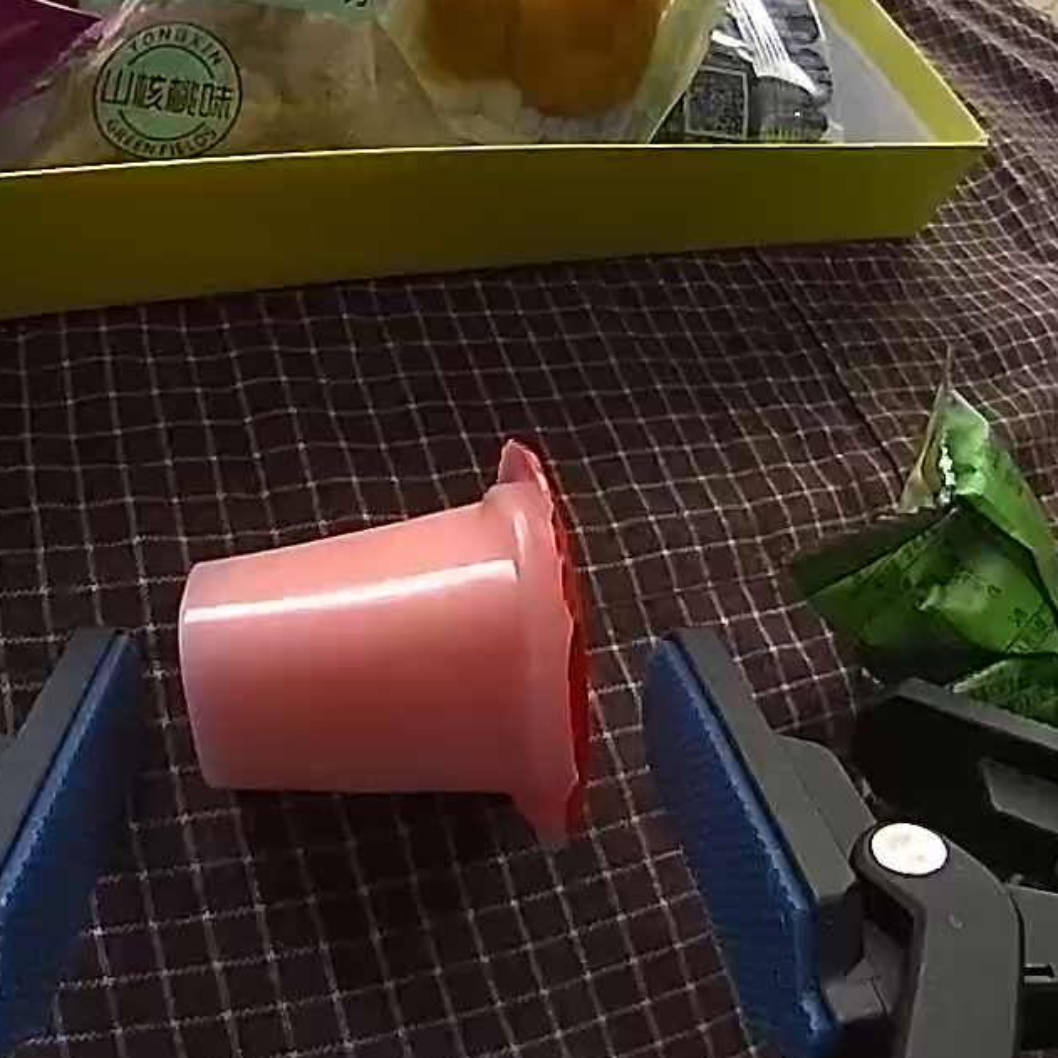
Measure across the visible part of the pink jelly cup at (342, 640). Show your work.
Physical size ≈ 4.2 cm
Edges: (178, 640), (589, 640)
Size in the image = 589 - 178 = 411 px
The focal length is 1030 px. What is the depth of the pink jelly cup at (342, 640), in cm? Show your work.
Distance = focal length * physical size / size in the image = 1030 * 4.2 / 411 = 10.5 cm
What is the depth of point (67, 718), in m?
0.093
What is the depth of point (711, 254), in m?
0.201
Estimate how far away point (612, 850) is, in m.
0.125
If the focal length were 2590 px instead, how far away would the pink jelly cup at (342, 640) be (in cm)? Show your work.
Distance = focal length * physical size / size in the image = 2590 * 4.2 / 411 = 26.5 cm
